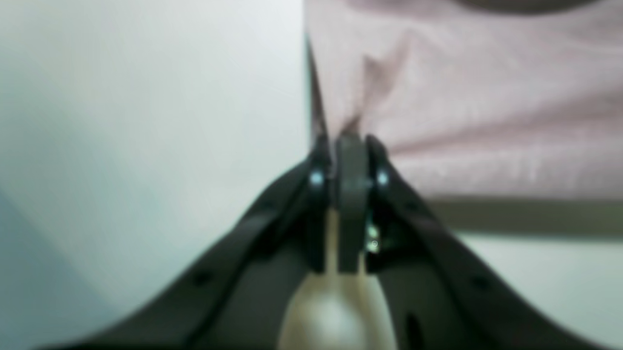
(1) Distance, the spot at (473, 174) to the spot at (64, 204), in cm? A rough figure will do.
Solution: Roughly 20 centimetres in a straight line.
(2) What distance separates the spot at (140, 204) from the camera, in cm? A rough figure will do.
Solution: That's 17 centimetres.
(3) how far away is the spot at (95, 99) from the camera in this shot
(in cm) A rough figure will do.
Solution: Estimated at 16 centimetres.
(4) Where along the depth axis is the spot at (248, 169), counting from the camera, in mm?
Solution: That's 163 millimetres.
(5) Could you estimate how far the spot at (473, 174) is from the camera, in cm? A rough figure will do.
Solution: Close to 15 centimetres.
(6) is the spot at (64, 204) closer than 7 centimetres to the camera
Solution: Nope
